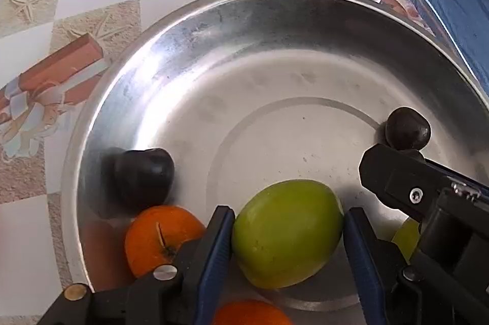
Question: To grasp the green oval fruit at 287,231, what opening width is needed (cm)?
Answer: 4 centimeters

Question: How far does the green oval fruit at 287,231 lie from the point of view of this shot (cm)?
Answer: 10 centimeters

